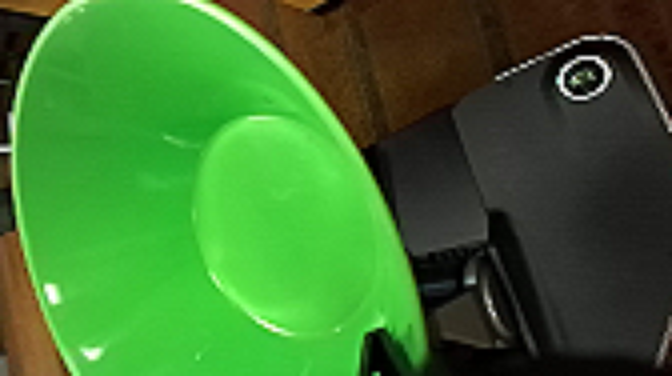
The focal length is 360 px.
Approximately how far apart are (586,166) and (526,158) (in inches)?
2.78

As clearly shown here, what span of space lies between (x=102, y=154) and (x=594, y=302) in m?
0.56

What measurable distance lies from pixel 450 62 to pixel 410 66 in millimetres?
100

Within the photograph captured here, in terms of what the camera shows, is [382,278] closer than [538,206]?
Yes

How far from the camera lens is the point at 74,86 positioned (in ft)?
0.50

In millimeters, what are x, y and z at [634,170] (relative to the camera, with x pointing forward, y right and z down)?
(434, 359, -21)

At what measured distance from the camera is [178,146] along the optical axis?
181 millimetres

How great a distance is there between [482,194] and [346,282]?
44.2cm

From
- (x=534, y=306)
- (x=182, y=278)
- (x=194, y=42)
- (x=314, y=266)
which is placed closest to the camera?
(x=194, y=42)

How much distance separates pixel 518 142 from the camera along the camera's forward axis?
0.51 meters

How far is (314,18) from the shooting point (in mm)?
1060

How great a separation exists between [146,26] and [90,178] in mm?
88

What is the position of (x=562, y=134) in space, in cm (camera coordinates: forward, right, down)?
(47.7, 30.0, -7.1)

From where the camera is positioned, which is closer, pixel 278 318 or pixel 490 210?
pixel 278 318

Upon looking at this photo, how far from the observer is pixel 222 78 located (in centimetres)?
14.5

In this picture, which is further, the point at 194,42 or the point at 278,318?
the point at 278,318

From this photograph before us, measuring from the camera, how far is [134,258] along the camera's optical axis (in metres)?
0.19

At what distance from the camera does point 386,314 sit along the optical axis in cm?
13.4

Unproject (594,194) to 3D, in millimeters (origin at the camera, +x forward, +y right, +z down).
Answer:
(460, 330, 8)

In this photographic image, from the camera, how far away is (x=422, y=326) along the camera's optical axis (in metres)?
0.10

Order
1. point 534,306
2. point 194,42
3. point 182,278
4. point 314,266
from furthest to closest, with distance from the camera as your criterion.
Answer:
point 534,306, point 182,278, point 314,266, point 194,42

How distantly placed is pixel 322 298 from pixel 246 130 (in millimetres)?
86

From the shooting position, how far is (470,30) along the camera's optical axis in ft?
2.64
